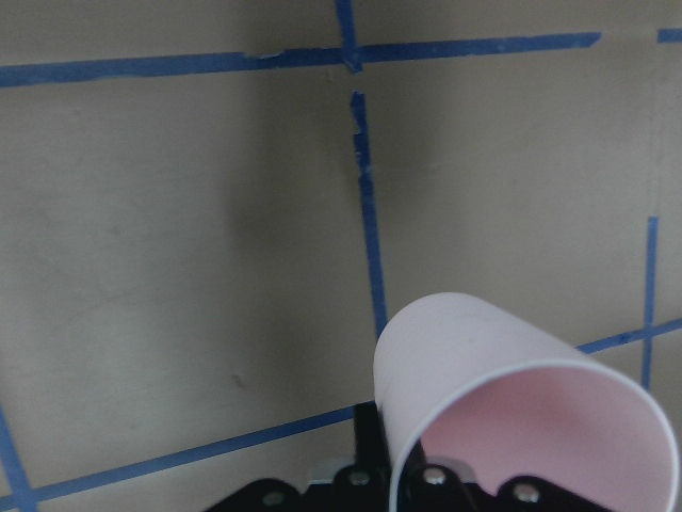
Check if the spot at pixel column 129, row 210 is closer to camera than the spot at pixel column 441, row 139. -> yep
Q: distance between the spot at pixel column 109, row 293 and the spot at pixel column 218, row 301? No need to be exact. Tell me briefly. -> 62 mm
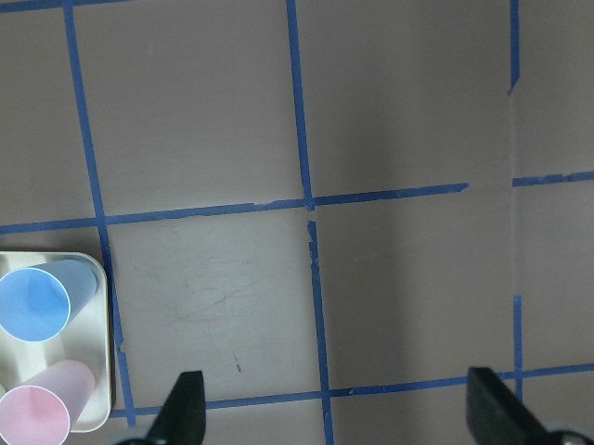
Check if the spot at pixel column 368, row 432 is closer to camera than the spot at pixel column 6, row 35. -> nope
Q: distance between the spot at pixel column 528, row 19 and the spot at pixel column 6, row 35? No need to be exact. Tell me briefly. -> 570 mm
